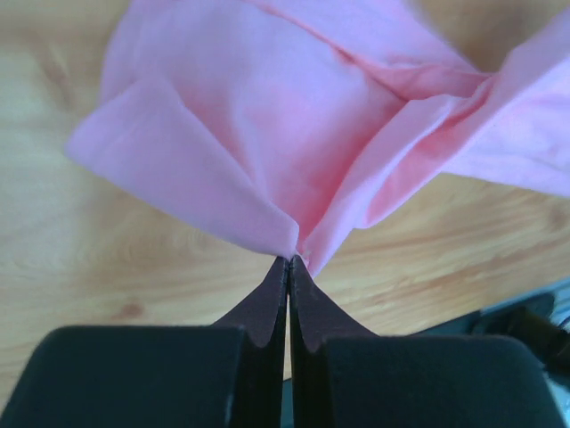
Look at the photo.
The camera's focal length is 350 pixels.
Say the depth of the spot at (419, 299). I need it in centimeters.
about 42.5 centimeters

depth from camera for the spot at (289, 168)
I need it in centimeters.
about 30.4 centimeters

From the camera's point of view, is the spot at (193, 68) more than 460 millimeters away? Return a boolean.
false

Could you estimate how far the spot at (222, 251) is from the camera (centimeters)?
about 29.5 centimeters

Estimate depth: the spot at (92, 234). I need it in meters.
about 0.248 meters

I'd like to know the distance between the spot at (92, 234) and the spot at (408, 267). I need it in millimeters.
about 321 millimeters

